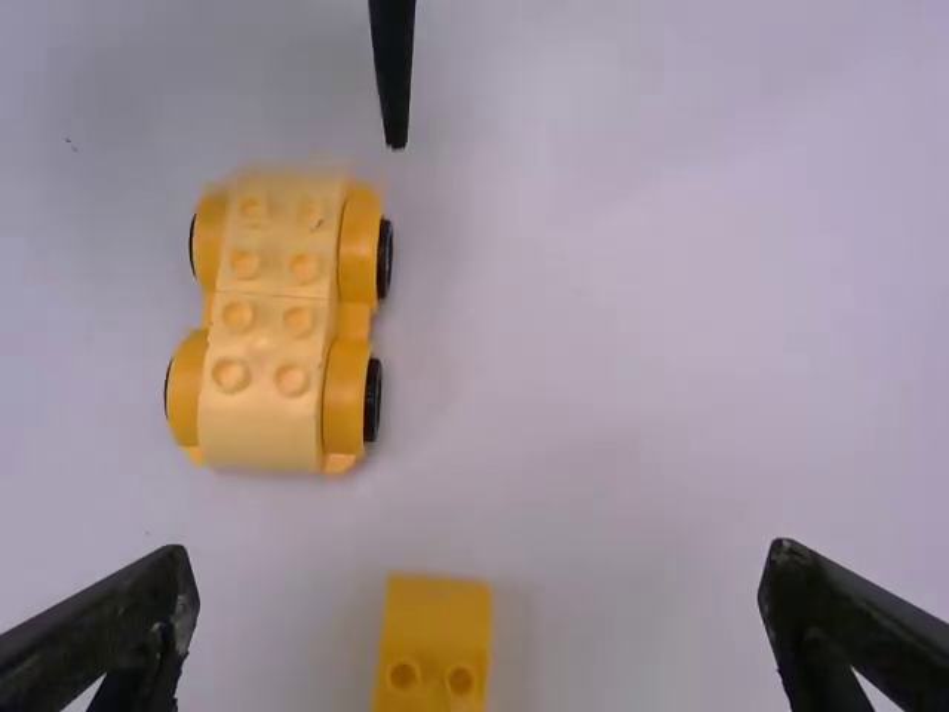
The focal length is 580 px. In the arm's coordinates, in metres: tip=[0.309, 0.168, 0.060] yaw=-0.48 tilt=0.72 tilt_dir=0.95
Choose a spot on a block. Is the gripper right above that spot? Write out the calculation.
Block: at (432, 638)
Going straight down, the gripper lands at: (445, 547)
Offset right in the image ≈ -0.005 m
Offset up in the image ≈ -0.024 m
Image right, in the arm's axes = (cos(yaw), sin(yaw)) = (cos(-0.48), sin(-0.48)) = (0.887, -0.462)
Image up, in the arm's axes = (-sin(yaw), cos(yaw)) = (0.462, 0.887)
Move = offset right × image right + offset up × image up = -0.005 × (0.887, -0.462) + (-0.024) × (0.462, 0.887) = (-0.016, -0.019) m
Target = tip + move = (0.309, 0.168) + (-0.016, -0.019) = (0.293, 0.149) m
Distance to move = √((-0.016)² + (-0.019)²) = 0.025 m
Lined up (within 0.02 m)? 0.025 ≥ 0.02, so no
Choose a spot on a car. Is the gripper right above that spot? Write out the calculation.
Car: at (269, 318)
Going straight down, the gripper lands at: (445, 547)
Offset right in the image ≈ -0.052 m
Offset up in the image ≈ 0.063 m
Image right, in the arm's axes = (cos(yaw), sin(yaw)) = (cos(-0.48), sin(-0.48)) = (0.887, -0.462)
Image up, in the arm's axes = (-sin(yaw), cos(yaw)) = (0.462, 0.887)
Move = offset right × image right + offset up × image up = -0.052 × (0.887, -0.462) + 0.063 × (0.462, 0.887) = (-0.017, 0.080) m
Target = tip + move = (0.309, 0.168) + (-0.017, 0.080) = (0.292, 0.248) m
Distance to move = √((-0.017)² + 0.080²) = 0.082 m
Lined up (within 0.02 m)? 0.082 ≥ 0.02, so no
